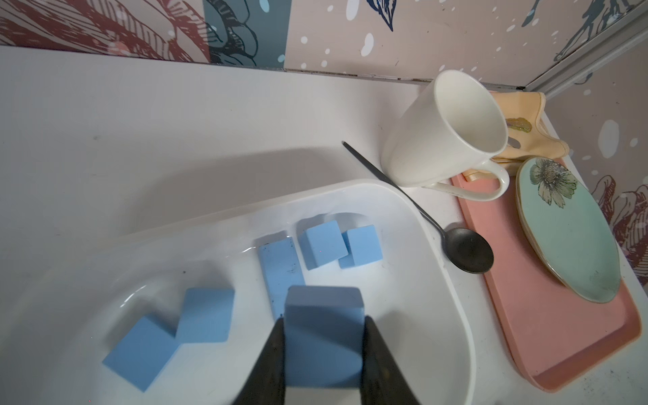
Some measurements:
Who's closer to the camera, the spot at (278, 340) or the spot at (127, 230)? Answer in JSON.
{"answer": "spot at (278, 340)"}
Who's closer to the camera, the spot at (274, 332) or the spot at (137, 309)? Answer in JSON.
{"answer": "spot at (274, 332)"}
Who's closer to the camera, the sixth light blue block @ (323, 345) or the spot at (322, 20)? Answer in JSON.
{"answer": "sixth light blue block @ (323, 345)"}
